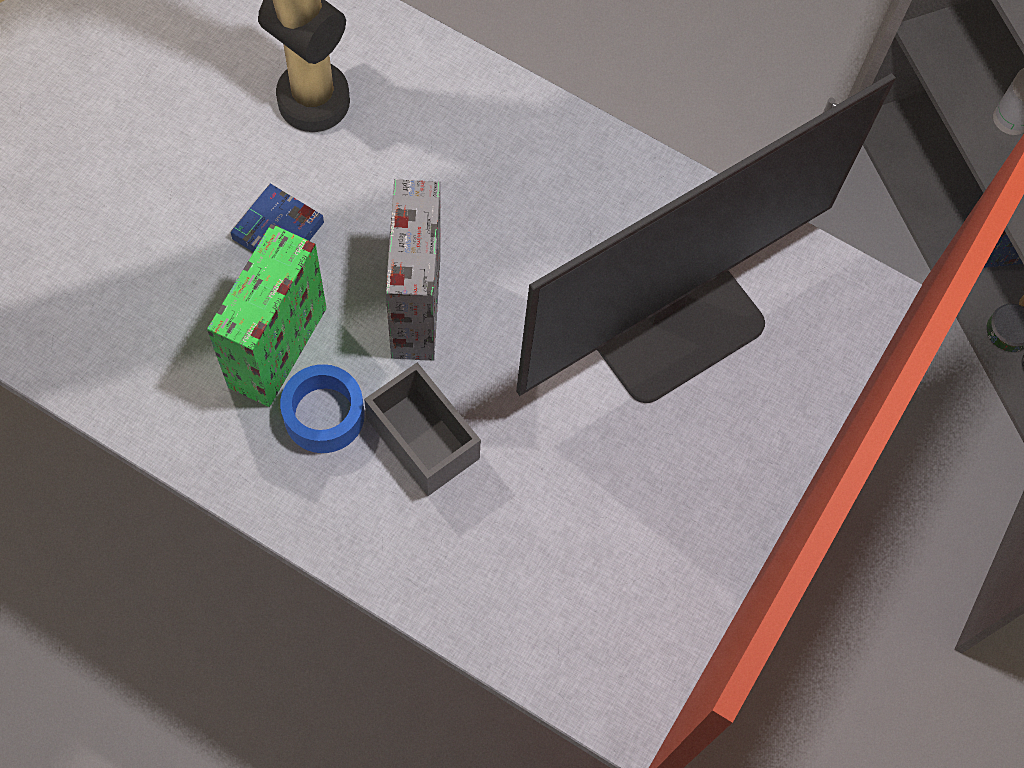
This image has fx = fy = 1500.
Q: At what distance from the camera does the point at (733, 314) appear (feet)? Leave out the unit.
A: 6.7
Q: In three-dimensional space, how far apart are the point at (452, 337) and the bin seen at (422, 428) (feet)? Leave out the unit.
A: 0.5
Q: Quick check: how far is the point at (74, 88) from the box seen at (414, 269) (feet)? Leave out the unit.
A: 2.2
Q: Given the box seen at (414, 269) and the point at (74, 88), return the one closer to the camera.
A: box seen at (414, 269)
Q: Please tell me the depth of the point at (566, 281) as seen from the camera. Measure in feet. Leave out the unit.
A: 5.5
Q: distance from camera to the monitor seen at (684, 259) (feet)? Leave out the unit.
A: 6.1
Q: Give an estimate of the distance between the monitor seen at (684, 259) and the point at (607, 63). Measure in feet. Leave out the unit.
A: 4.0
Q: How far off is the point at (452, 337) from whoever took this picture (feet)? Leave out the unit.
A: 6.7
